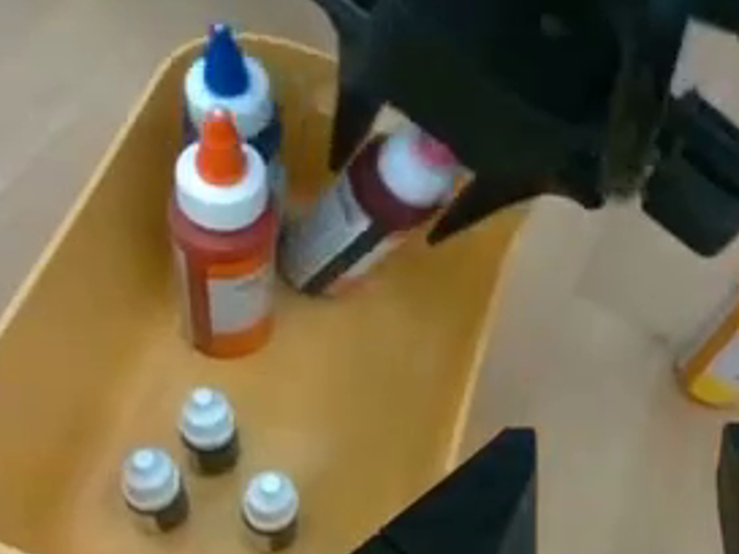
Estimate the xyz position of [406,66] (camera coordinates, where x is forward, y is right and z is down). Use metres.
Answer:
(0.216, 0.010, -0.051)

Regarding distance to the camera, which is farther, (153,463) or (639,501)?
(639,501)

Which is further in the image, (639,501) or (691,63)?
(691,63)

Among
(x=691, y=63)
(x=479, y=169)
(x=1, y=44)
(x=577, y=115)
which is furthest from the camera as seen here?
(x=691, y=63)

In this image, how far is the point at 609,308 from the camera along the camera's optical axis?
1.296ft

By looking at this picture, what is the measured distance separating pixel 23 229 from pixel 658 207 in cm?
25.9

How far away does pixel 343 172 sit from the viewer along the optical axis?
12.73 inches

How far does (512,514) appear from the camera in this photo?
7.8 centimetres

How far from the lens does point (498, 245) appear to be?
360 millimetres

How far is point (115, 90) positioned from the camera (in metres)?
0.429

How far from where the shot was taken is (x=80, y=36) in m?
0.444

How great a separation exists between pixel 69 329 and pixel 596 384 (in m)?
0.208

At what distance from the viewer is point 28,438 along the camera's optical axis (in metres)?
0.293

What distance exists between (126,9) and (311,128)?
153mm

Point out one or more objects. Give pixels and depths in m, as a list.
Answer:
- pink-capped dark red bottle [365, 205]: 0.318 m

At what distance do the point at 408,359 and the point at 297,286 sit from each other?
0.178ft

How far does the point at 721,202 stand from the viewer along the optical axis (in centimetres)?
24.0

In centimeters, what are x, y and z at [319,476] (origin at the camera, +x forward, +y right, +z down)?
(33.4, -1.7, 7.5)
